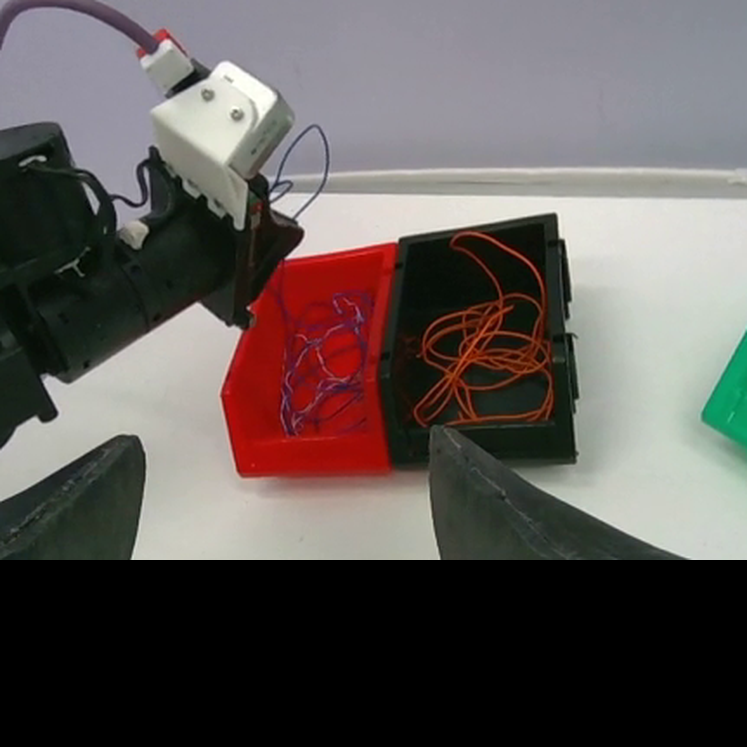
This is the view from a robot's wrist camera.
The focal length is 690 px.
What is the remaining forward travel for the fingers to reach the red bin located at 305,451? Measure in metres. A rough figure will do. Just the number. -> 0.18
